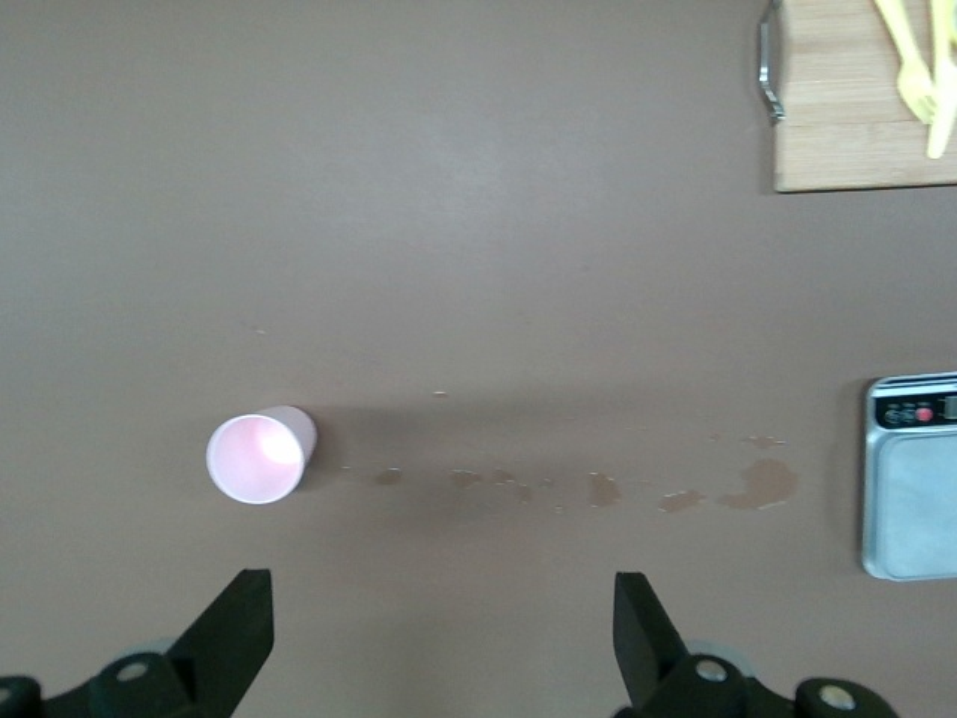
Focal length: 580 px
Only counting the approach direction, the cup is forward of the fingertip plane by 0.37m.
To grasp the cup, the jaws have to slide left.
